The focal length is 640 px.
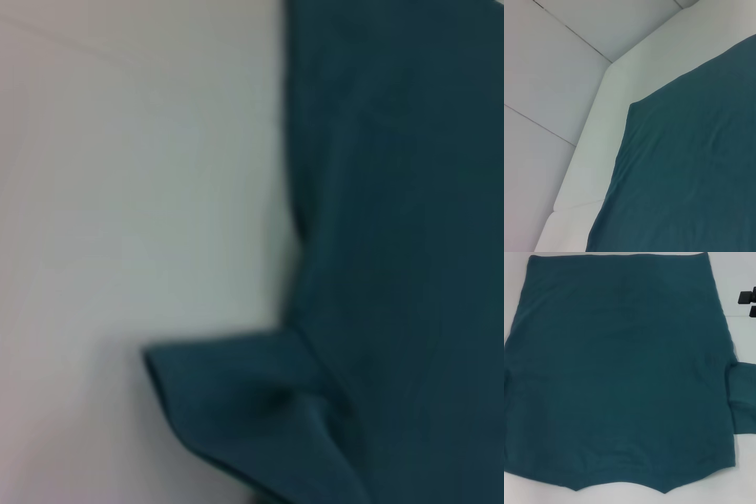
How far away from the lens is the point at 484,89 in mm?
526

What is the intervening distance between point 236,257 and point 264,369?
0.060 metres

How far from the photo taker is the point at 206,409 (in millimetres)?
270

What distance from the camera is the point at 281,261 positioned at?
33.4 cm

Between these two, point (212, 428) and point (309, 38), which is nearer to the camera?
point (212, 428)

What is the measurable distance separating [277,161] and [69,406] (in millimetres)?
190

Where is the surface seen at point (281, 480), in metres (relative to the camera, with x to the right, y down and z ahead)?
(0.012, 0.091, 0.254)

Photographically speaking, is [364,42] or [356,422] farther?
[364,42]

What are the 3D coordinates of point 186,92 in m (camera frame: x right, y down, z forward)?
(-0.037, -0.091, 0.367)

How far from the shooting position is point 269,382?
29.0 centimetres

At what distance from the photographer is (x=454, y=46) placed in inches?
21.20

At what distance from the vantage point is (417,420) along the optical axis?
0.315m

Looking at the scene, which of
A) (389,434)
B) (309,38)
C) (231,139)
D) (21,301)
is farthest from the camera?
(309,38)

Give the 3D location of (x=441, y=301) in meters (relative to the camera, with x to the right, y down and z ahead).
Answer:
(0.110, 0.028, 0.373)

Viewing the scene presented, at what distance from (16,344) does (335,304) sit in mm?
157

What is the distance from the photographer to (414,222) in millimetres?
399

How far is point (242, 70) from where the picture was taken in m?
0.401

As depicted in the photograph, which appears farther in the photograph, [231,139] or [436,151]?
[436,151]

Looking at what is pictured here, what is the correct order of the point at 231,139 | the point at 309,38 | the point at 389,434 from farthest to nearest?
1. the point at 309,38
2. the point at 231,139
3. the point at 389,434

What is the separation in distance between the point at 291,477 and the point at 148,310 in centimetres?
9.3

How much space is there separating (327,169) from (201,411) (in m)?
0.176

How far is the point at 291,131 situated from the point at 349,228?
0.240ft

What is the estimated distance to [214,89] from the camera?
0.380 meters
